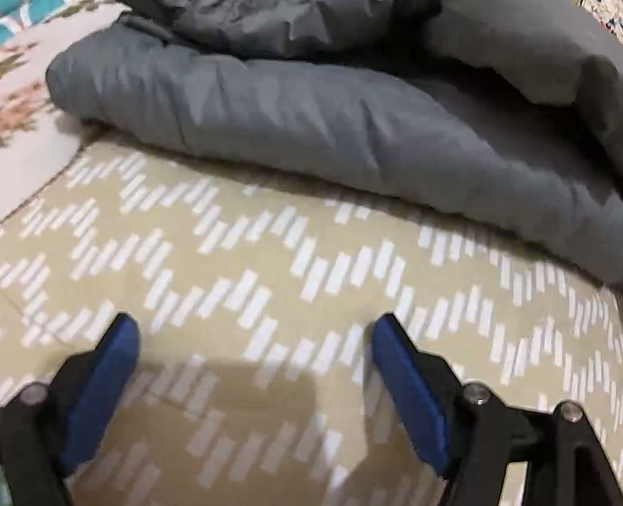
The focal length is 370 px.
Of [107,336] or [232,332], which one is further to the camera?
[232,332]

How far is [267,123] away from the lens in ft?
0.425

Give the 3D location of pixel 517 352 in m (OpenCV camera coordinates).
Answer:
(0.079, 0.038, 0.119)

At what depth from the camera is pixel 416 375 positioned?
0.086 m

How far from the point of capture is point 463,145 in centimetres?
12.4

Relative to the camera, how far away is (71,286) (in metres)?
0.110

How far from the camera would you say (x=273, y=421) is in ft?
0.308

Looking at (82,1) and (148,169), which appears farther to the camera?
(82,1)

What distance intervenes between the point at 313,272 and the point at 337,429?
0.174 ft

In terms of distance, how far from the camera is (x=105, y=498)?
7.1 cm

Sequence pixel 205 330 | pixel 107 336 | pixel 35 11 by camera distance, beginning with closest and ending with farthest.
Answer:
pixel 107 336
pixel 205 330
pixel 35 11

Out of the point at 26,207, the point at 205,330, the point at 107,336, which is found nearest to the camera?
the point at 107,336

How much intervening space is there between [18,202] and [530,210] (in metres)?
0.227

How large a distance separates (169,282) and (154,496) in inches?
2.75

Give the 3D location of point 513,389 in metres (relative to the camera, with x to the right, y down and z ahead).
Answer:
(0.074, 0.049, 0.110)

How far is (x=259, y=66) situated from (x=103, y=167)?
87 mm

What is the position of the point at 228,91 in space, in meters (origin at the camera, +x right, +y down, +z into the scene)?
(-0.032, -0.064, 0.133)

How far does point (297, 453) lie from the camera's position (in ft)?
0.294

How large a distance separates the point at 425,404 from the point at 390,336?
0.026 meters

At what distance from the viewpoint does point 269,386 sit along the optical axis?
0.327ft

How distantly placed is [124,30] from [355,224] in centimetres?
15.9

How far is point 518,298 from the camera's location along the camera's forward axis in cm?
13.3

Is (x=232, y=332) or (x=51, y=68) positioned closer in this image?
(x=232, y=332)
